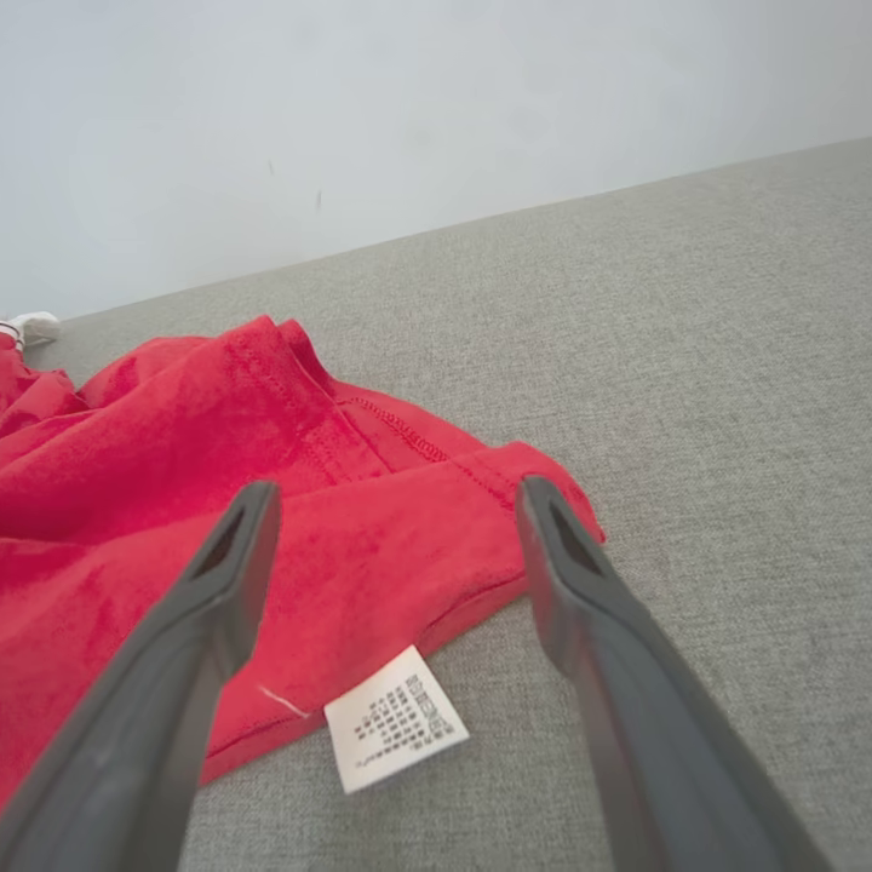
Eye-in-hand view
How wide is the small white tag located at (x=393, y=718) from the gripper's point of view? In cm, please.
2.9
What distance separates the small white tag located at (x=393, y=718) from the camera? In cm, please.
13.6
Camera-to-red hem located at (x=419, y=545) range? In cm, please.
16.5
